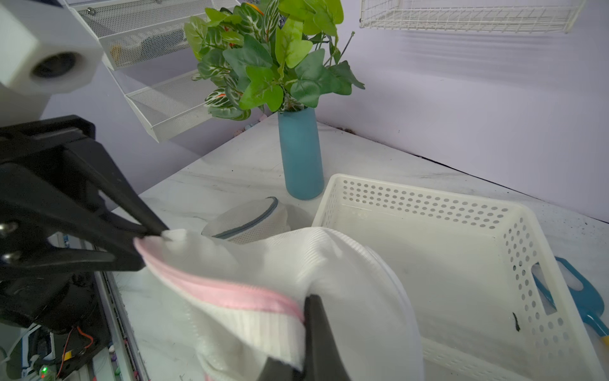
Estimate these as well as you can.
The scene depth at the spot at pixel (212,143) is seventy-nine centimetres.
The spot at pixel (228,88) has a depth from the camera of thirty-three centimetres.
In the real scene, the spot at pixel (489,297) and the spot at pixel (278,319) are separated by forty-three centimetres, point to point.
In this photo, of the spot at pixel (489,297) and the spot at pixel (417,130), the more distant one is the spot at pixel (417,130).
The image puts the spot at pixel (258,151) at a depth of seventy-two centimetres.
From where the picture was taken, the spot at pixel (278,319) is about seven centimetres away.
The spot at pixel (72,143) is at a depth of fourteen centimetres.
